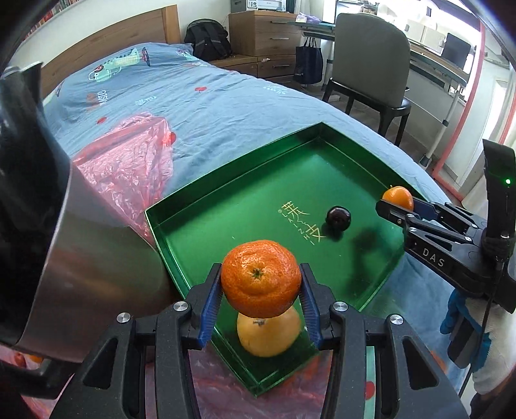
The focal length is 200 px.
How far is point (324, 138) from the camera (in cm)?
30.7
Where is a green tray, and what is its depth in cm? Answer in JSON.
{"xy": [276, 192], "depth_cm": 25.1}
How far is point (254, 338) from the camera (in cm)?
12.7
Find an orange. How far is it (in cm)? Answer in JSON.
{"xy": [260, 275], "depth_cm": 9.3}
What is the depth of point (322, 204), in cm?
23.9
